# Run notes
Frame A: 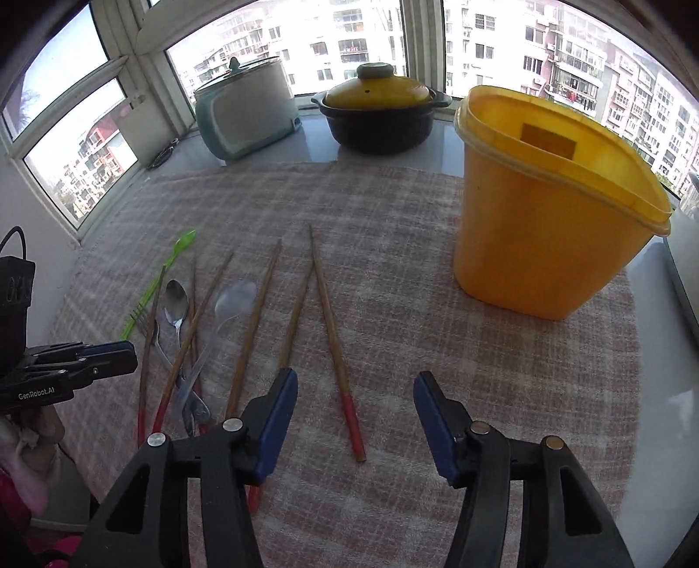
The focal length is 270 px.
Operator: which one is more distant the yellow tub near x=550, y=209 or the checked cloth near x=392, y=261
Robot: the checked cloth
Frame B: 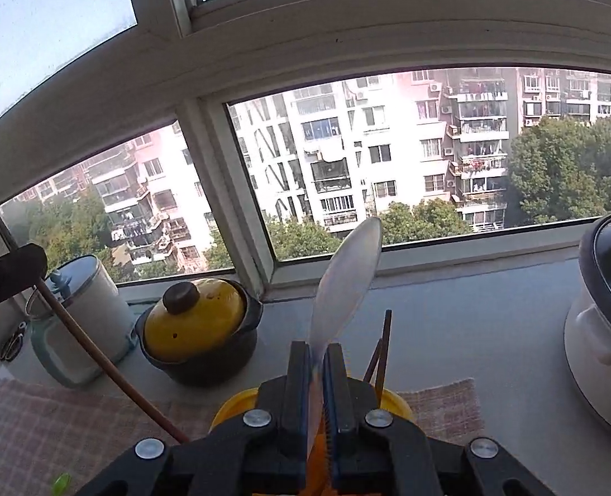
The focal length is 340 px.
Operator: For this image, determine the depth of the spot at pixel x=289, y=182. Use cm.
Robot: 51.4 cm
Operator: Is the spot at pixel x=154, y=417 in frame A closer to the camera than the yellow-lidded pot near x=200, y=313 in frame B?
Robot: yes
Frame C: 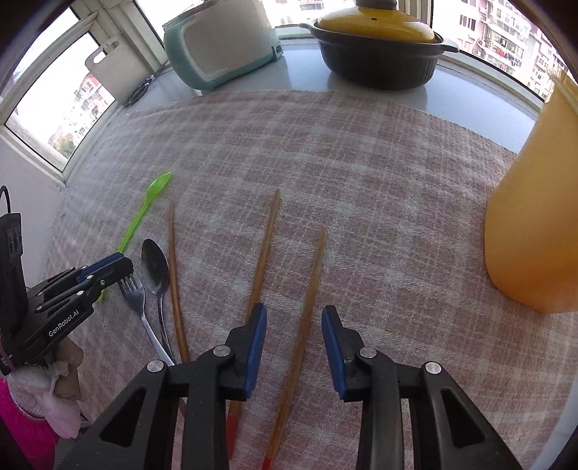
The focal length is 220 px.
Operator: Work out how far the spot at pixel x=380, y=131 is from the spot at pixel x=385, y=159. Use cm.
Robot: 3.7 cm
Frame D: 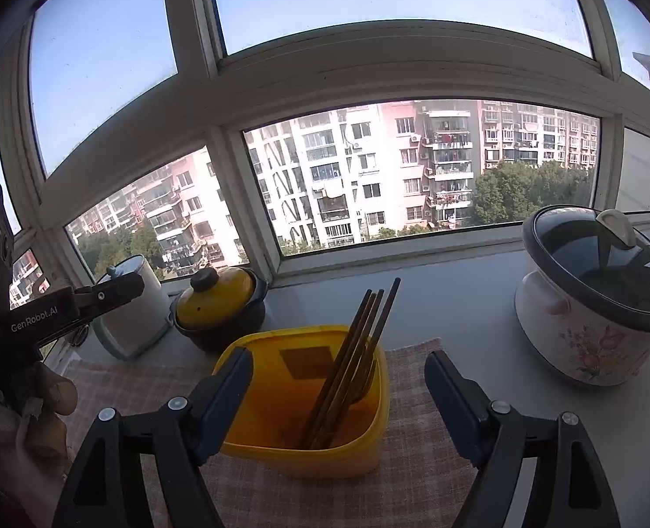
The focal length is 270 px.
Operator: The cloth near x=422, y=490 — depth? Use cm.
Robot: 18.6 cm
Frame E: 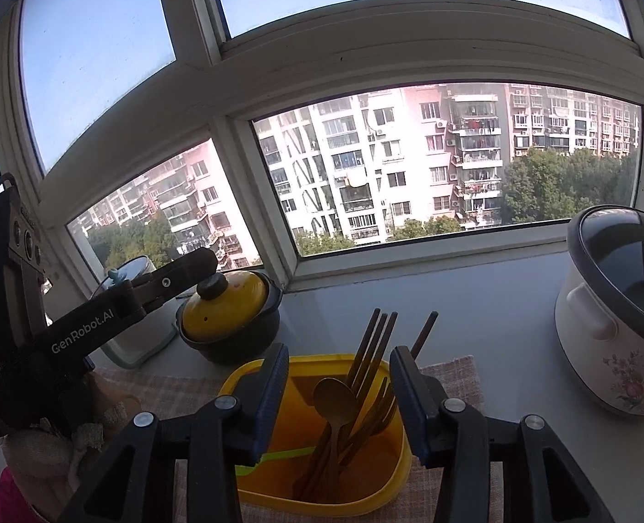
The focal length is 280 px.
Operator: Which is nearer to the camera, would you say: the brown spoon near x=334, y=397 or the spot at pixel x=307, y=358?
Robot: the brown spoon near x=334, y=397
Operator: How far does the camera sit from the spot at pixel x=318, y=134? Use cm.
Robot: 42.5 cm
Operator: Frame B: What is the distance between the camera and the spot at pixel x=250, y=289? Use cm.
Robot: 55.1 cm
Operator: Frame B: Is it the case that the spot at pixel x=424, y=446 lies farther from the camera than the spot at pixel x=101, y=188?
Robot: no
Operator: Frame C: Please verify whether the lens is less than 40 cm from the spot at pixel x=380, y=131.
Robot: yes
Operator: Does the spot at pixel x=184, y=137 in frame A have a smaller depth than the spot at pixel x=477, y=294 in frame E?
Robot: no
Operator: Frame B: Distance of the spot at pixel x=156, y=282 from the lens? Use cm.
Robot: 64.4 cm
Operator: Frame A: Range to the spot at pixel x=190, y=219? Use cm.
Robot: 32.1 cm
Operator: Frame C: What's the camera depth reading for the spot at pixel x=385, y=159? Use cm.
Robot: 16.3 cm
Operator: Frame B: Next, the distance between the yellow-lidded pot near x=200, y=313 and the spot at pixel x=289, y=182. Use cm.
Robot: 23.4 cm
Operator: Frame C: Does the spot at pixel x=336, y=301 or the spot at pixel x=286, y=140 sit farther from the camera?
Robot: the spot at pixel x=286, y=140
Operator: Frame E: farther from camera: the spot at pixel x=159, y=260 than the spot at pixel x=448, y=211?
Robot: yes
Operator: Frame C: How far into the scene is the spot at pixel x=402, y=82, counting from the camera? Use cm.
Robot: 17.4 cm
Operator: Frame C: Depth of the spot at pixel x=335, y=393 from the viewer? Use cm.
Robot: 12.0 cm
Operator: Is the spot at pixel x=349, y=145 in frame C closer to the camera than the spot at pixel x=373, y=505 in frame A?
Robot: no
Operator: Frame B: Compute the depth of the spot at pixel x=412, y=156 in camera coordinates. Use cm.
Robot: 47.4 cm
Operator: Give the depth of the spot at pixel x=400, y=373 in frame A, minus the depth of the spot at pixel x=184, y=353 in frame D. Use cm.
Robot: -25.2 cm
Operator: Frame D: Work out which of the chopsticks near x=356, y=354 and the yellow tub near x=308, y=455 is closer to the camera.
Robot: the yellow tub
